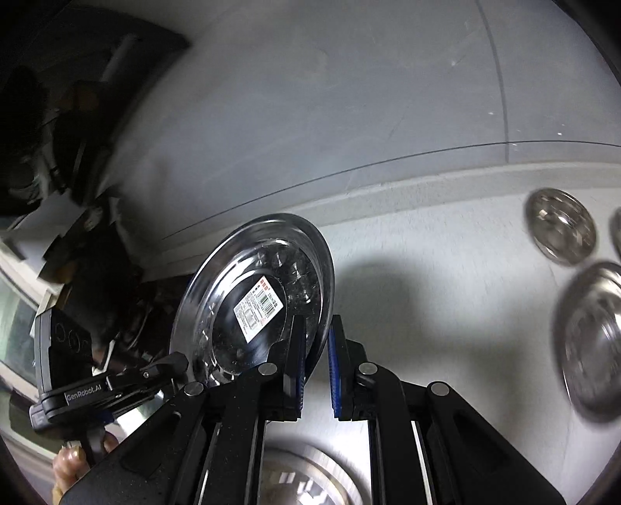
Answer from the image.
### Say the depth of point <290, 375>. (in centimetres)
7.4 cm

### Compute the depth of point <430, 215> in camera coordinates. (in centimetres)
27.7 cm

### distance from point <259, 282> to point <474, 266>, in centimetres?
21.7 cm

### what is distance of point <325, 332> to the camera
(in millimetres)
113 mm

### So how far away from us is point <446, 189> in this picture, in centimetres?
28.6 cm

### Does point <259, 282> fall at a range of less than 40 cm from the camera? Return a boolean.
True

